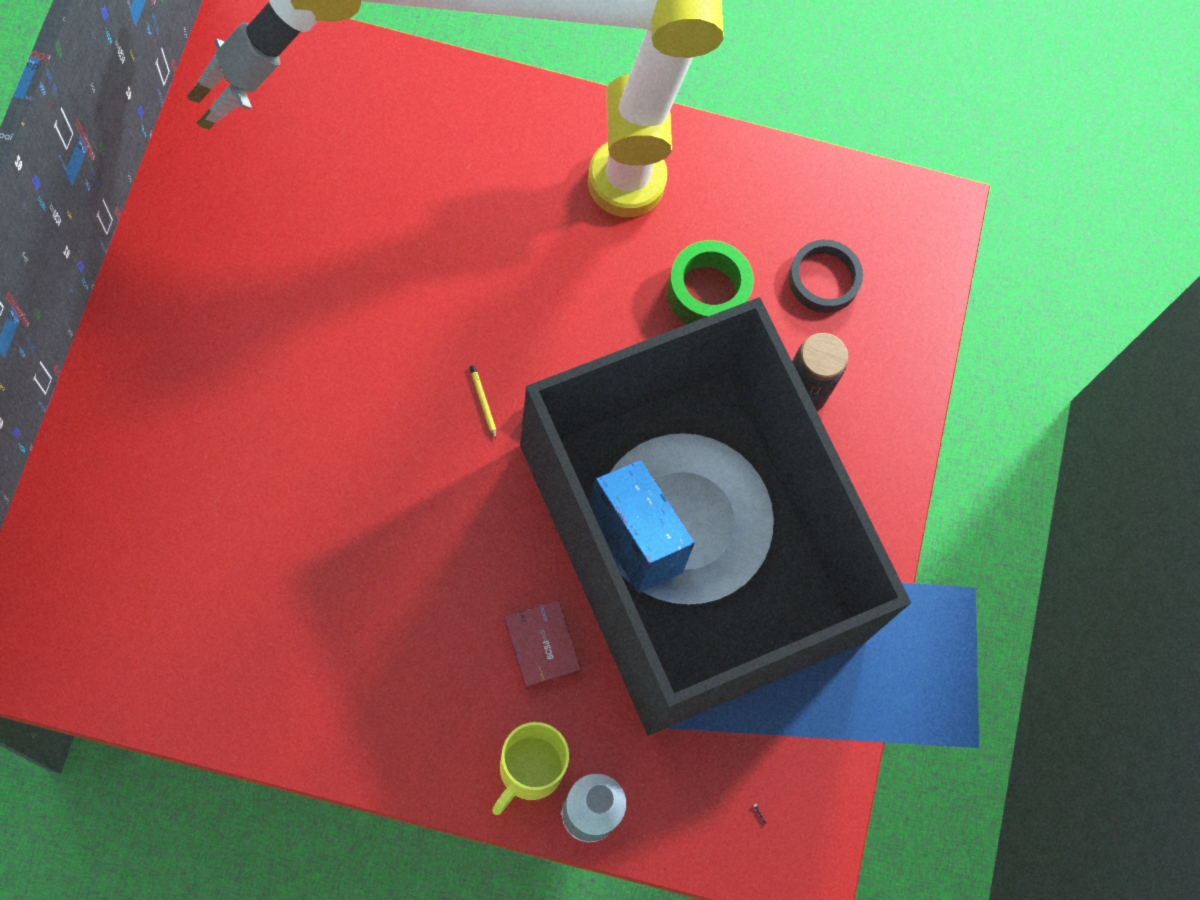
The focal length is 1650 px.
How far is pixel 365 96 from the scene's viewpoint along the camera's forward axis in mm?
2239

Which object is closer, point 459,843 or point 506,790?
point 506,790

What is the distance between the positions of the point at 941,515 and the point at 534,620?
40.94 inches

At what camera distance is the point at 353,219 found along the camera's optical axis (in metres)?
2.181

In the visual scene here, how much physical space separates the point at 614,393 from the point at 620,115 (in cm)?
34.3

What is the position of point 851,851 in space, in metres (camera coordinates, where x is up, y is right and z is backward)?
(-0.481, 0.301, -1.977)

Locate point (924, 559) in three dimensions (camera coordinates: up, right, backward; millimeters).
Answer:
(-184, 546, -2779)

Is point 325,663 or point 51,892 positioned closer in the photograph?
point 325,663

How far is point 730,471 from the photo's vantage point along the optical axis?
209.8cm

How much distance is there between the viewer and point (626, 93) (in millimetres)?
1995

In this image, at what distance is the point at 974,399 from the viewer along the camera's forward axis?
2.876 metres

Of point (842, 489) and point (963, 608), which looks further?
point (963, 608)

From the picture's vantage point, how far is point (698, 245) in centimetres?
215.6

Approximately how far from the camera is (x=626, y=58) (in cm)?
303.3

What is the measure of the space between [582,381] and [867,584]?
41.0 cm

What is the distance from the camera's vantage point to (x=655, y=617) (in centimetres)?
204.3

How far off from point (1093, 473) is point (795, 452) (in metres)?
0.847
